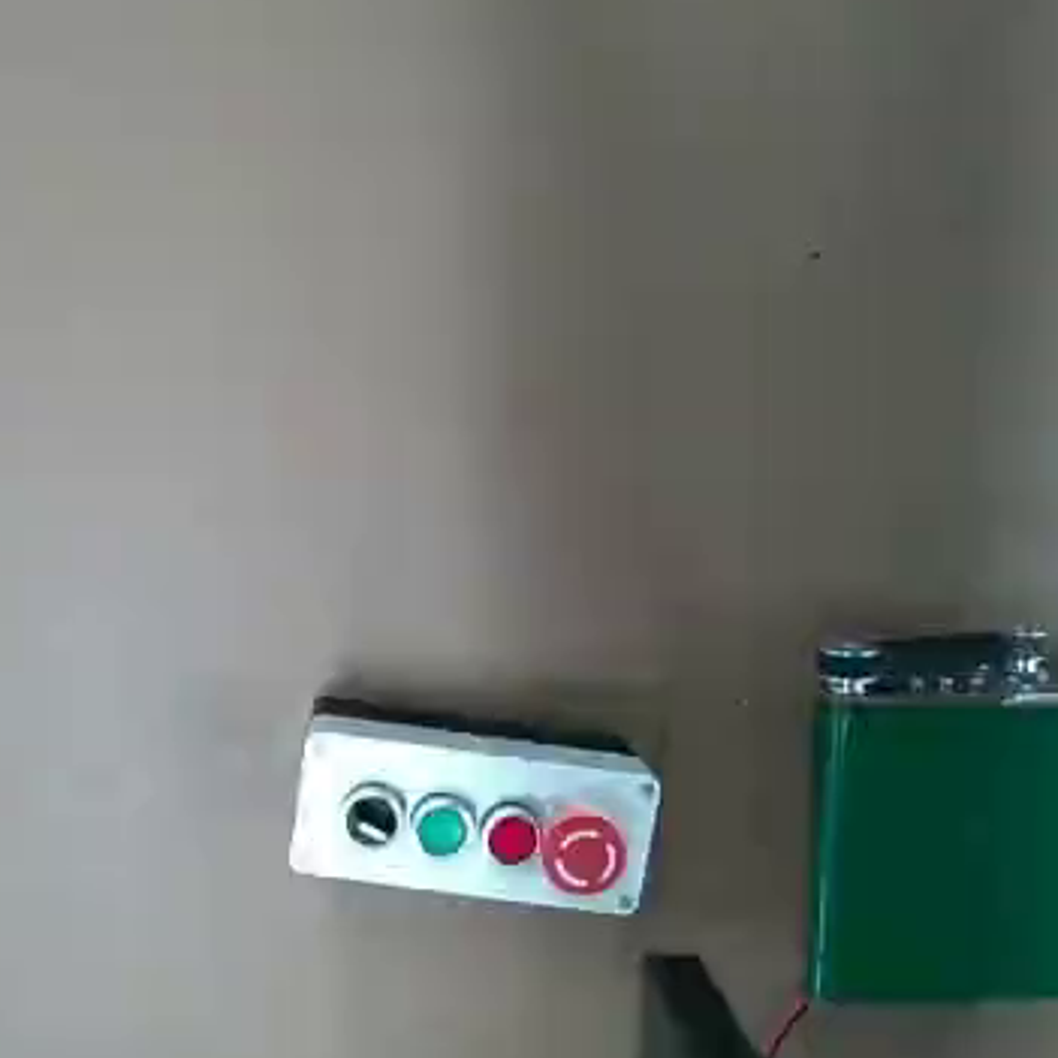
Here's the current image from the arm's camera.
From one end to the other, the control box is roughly 17.1 centimeters.
